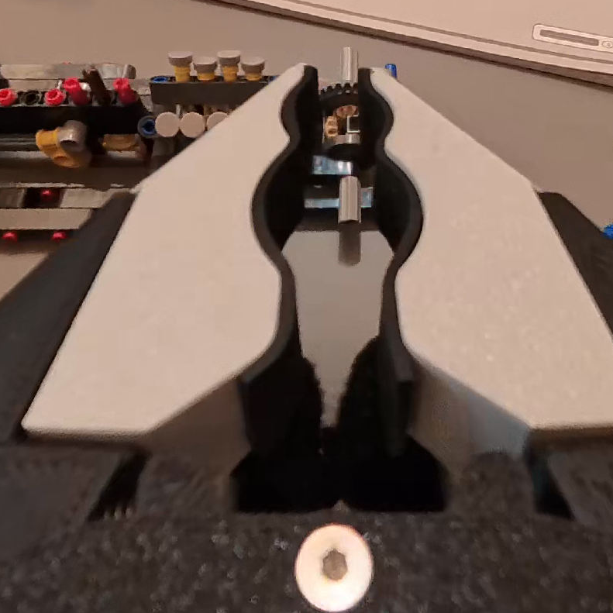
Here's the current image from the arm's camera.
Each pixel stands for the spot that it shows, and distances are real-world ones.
Euclidean the point at (x=435, y=2)–the point at (x=66, y=197): 0.169 meters
closer one (the point at (x=84, y=423), the point at (x=66, y=197)): the point at (x=84, y=423)
3D dist the point at (x=487, y=285) to the point at (x=454, y=462): 0.021 meters
the point at (x=59, y=63) to the point at (x=454, y=462) depth separation: 0.153 meters
